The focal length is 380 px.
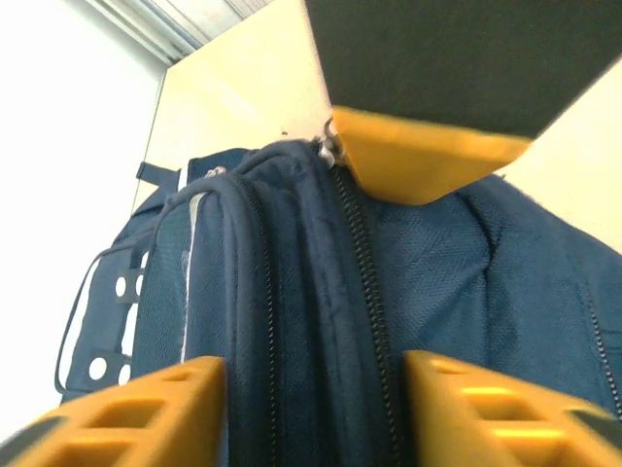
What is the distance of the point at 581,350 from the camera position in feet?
0.34

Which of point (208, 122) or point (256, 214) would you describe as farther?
point (208, 122)

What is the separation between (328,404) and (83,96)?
62.0 cm

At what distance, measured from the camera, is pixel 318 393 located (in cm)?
8.2

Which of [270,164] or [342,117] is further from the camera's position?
[270,164]

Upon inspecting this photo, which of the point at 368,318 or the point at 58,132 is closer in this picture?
the point at 368,318

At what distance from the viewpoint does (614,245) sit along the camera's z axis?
195 millimetres

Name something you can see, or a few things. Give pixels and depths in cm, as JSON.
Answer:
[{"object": "student bag", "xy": [292, 292], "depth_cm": 9.2}]

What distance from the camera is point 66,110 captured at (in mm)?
525

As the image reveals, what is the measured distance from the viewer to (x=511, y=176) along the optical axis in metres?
0.24

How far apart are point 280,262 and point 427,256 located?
0.04 m

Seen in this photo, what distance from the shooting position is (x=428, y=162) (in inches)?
2.94

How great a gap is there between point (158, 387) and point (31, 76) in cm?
58.6

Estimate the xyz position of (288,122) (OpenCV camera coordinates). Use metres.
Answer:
(-0.019, -0.109, 0.379)

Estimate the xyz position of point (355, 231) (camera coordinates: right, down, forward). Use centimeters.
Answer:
(1.2, 0.0, 9.2)

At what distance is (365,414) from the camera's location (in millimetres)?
77

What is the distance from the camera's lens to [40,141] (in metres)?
0.49

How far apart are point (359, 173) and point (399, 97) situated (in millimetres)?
28
